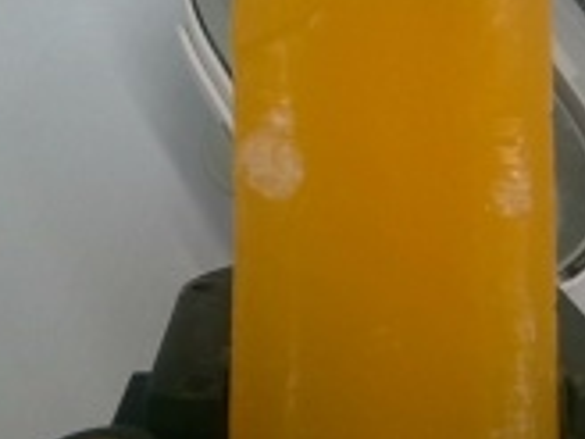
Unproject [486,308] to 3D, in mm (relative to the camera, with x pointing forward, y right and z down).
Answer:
(71, 18, 8)

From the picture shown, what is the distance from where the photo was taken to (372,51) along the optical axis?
2.93 inches

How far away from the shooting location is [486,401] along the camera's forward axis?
70mm

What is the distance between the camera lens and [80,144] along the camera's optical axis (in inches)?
9.31

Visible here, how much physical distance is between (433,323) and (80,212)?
0.578 feet

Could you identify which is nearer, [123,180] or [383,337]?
[383,337]

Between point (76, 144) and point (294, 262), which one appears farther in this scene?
point (76, 144)

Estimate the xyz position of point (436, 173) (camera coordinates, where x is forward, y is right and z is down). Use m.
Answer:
(0.073, 0.013, -0.004)

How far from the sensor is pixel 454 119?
0.073 metres

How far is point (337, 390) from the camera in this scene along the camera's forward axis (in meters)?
0.071

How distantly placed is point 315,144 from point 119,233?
16.3cm

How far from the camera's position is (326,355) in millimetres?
71

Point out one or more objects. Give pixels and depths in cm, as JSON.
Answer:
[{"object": "orange soap bar", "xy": [397, 287], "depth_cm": 7.2}]

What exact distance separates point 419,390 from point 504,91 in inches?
1.15

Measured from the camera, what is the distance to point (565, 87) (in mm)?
179

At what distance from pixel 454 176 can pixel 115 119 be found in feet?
0.596

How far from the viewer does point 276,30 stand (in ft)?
0.249

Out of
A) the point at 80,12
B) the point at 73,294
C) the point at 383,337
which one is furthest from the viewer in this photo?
the point at 80,12
